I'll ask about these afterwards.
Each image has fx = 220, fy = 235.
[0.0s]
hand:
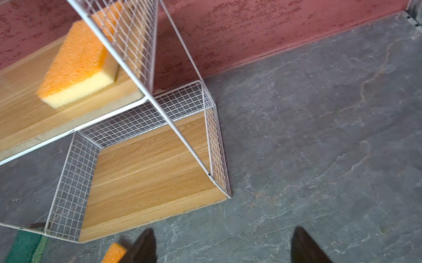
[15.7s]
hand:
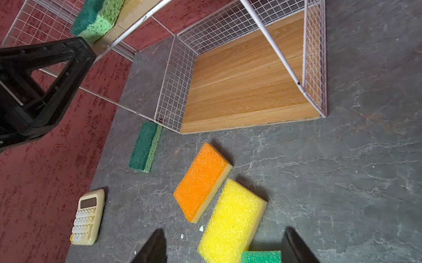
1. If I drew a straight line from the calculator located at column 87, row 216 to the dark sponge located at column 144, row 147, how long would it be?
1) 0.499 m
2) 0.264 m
2
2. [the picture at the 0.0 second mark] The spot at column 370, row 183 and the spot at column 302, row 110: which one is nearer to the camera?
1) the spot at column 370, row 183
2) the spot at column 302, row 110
1
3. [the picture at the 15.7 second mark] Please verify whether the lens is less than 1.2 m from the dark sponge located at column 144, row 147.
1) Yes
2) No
1
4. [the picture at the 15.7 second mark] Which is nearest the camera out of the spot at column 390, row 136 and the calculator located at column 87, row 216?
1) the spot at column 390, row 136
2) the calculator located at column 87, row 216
1
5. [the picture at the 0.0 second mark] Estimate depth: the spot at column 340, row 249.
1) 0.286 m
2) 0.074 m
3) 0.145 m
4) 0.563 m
1
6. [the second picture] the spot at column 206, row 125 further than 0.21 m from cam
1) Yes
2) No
1
